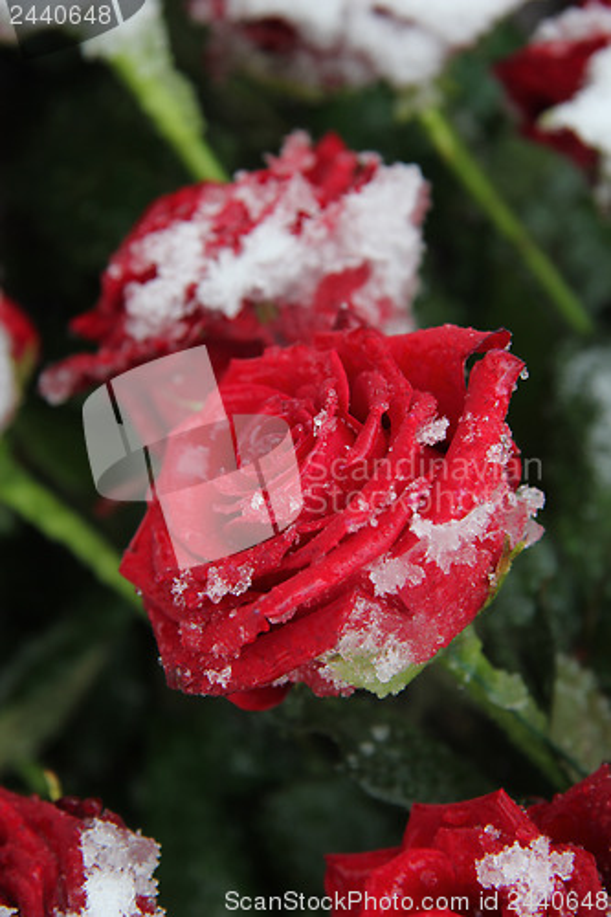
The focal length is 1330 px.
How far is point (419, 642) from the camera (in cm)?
16.2
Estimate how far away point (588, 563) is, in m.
0.232
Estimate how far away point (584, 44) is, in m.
0.245
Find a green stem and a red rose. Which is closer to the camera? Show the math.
Green stem: at (503, 219), depth ~ 27.0 cm
Red rose: at (349, 523), depth ~ 15.3 cm
Depths: 15.3 < 27.0
Closer to the camera: red rose
